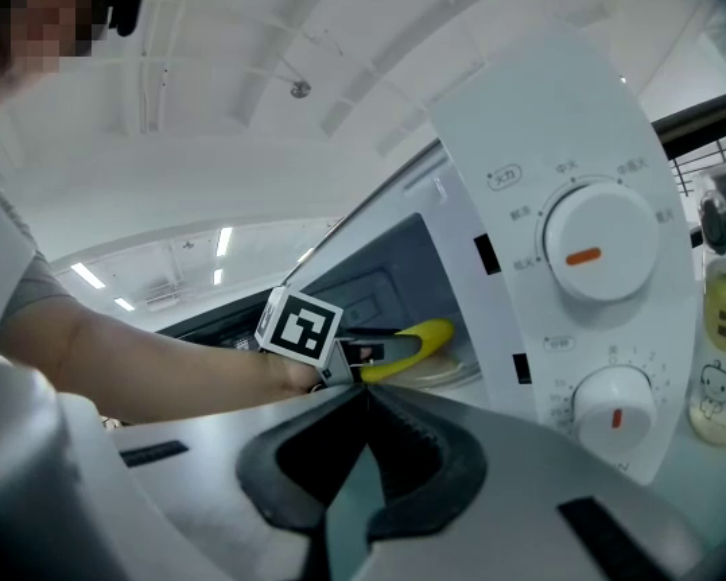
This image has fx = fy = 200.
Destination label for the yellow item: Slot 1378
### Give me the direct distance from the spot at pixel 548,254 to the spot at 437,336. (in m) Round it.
About 0.23 metres

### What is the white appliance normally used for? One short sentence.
It is a microwave, used for heating food.

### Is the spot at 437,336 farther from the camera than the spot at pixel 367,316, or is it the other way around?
The spot at pixel 367,316

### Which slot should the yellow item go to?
Slot 1378

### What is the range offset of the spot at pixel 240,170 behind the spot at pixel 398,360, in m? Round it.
About 1.74 metres

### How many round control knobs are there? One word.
Two

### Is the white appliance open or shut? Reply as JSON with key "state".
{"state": "open"}

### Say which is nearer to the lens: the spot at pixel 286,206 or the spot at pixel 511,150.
The spot at pixel 511,150

